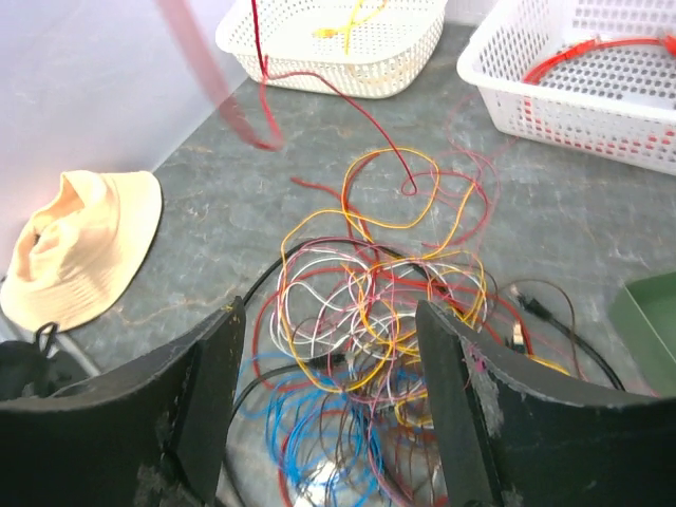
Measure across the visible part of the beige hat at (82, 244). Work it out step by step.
True size ~ 26.3 cm
Endpoints: (29, 331), (128, 172)
Apparent size = sqrt((128 - 29)**2 + (331 - 172)**2) = 187 px
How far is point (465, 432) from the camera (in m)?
0.095
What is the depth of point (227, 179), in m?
0.608
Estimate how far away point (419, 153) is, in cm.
53.0
